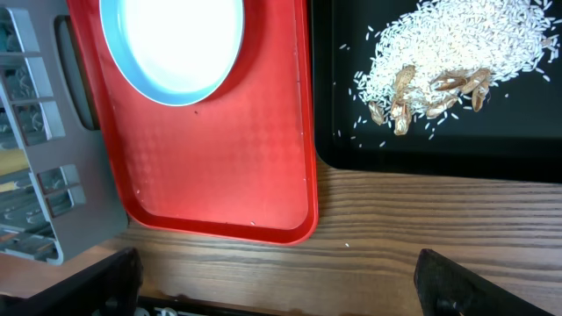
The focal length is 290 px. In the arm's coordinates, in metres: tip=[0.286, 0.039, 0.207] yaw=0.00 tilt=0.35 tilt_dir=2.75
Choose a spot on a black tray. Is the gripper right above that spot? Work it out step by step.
Black tray: at (500, 144)
Spot straight below the gripper: (347, 132)
Offset right in the picture ≈ 0.133 m
Offset up in the picture ≈ 0.000 m
Picture right, in the arm's axes = (cos(yaw), sin(yaw)) = (cos(0.00), sin(0.00)) = (1.000, 0.000)
Picture up, in the arm's axes = (-sin(yaw), cos(yaw)) = (0.000, 1.000)
Move = offset right · picture right + offset up · picture up = 0.133 · (1.000, 0.000) + 0.000 · (0.000, 1.000) = (0.133, 0.000) m
Target = tip + move = (0.286, 0.039) + (0.133, 0.000) = (0.419, 0.039) m
Length of the move = √(0.133² + 0.000²) = 0.133 m
Lined up (within 0.02 m)? 0.133 ≥ 0.02, so no
